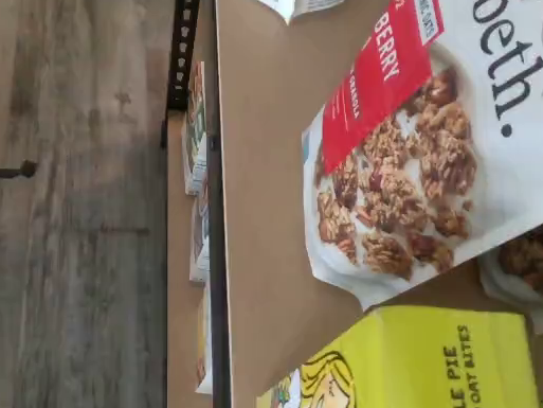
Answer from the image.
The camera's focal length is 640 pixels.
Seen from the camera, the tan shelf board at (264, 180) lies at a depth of 15 inches.
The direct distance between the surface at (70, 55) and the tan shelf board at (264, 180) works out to 40 inches.
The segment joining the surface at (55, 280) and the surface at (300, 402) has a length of 35 inches.
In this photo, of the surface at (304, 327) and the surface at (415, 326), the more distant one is the surface at (304, 327).
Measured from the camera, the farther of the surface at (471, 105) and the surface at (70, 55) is the surface at (70, 55).
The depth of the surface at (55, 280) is 41 inches.
